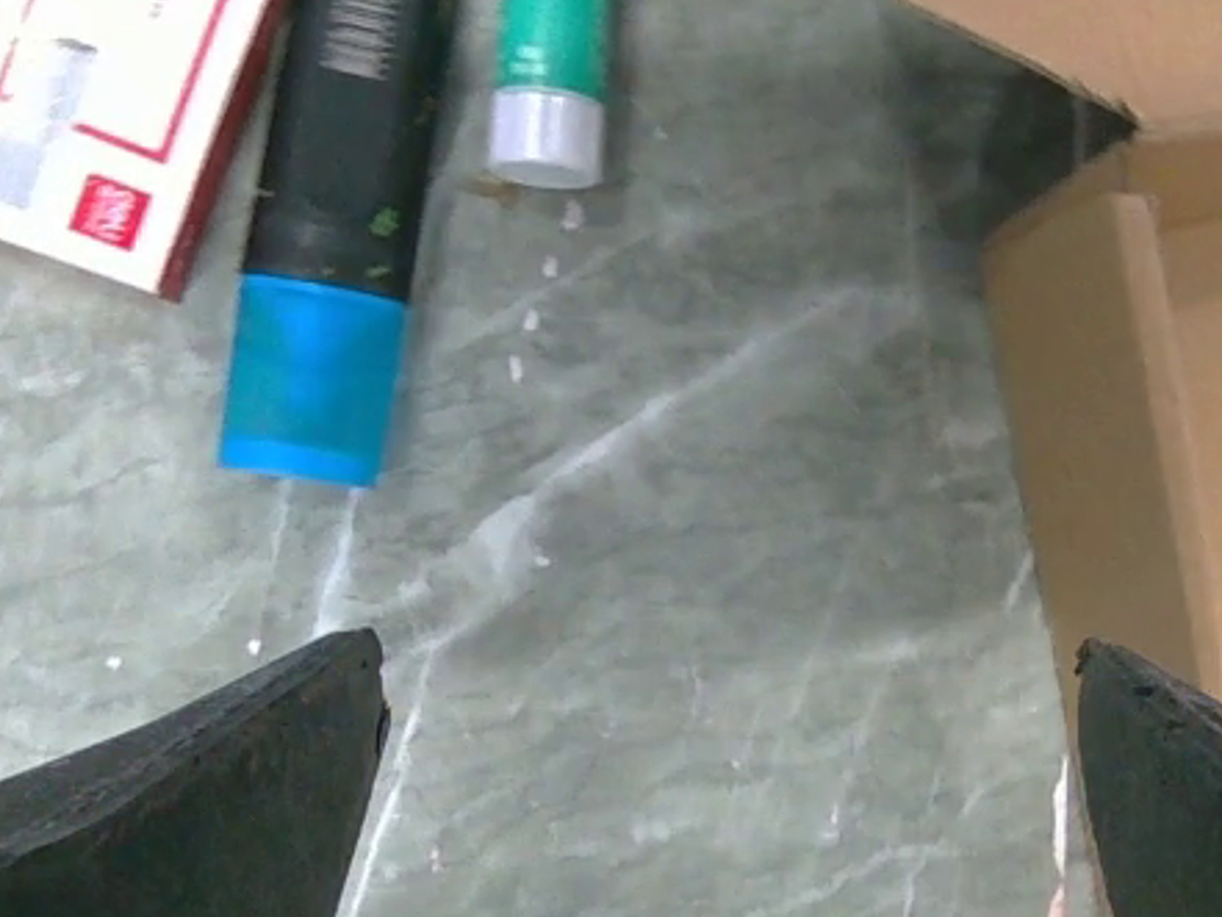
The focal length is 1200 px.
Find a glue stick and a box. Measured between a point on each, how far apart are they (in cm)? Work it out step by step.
Glue stick: pixel (547, 150), depth ≈ 19.8 cm
Box: pixel (114, 62), depth ≈ 18.7 cm
Difference in the image plane ≈ 6.7 cm
Depth difference = 19.8 - 18.7 = 1.1 cm
Distance = √(difference in the image plane² + depth difference²) = √(6.7² + 1.1²) = 6.8 cm
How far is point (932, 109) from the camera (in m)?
0.23
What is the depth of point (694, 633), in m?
0.23
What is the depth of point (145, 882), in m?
0.09
